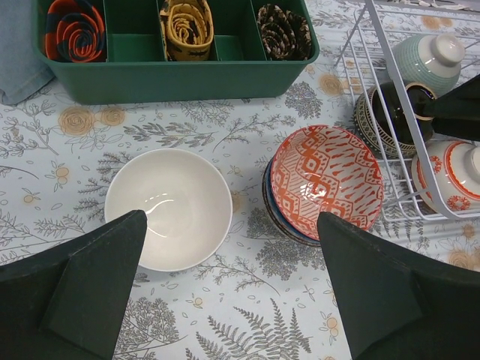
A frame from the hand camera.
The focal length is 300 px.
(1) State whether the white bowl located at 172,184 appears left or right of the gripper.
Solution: Left
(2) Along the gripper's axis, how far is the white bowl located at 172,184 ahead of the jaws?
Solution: 12.2 centimetres
